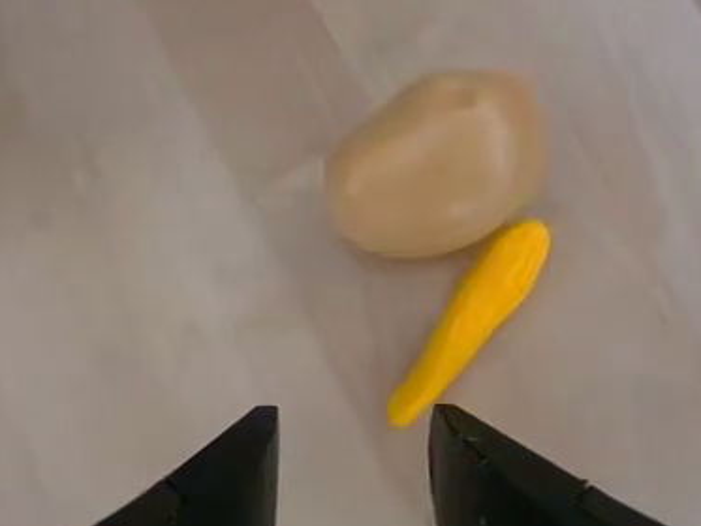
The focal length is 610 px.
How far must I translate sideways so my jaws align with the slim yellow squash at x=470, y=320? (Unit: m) 0.034 metres to the right
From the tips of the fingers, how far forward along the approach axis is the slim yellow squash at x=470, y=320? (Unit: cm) approx. 5.6 centimetres
